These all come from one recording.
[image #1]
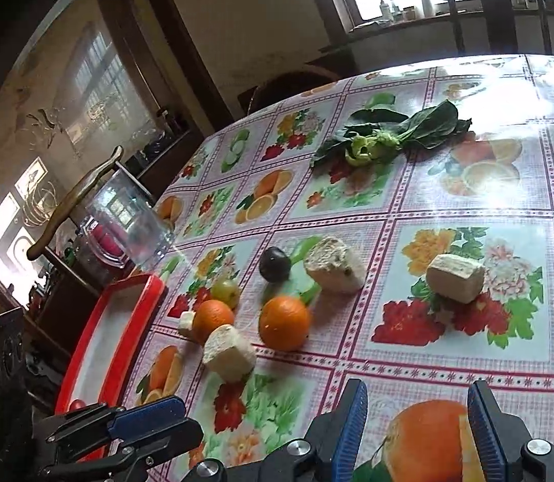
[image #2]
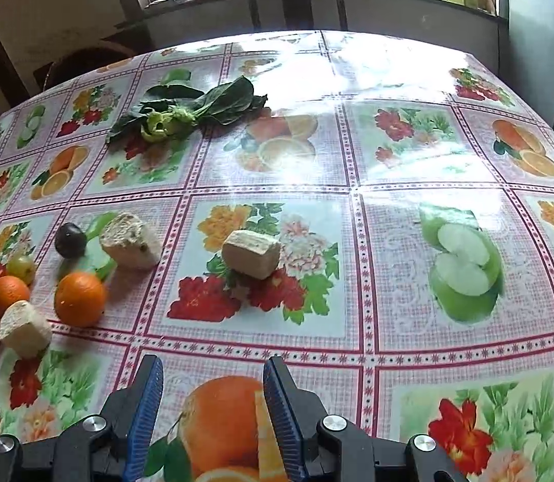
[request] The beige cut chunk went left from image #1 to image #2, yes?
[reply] yes
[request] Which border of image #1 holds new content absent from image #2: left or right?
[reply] left
